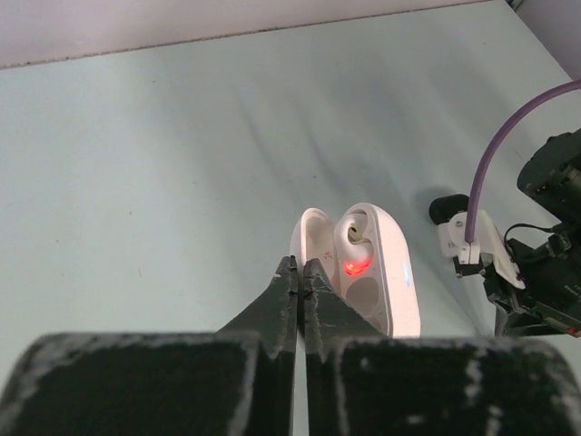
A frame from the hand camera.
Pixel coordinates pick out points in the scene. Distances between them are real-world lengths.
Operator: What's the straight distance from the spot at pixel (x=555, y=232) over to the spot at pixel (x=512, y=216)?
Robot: My estimate is 21.5 cm.
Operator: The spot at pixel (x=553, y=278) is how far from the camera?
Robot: I'd estimate 32.8 cm.
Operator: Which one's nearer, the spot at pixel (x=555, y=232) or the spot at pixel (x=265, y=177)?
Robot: The spot at pixel (x=555, y=232) sits closer.
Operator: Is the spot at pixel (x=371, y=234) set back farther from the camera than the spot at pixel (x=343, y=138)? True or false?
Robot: False.
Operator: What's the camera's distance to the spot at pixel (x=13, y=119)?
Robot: I'd estimate 43.7 cm.
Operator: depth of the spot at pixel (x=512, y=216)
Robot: It's roughly 52.9 cm from the lens.
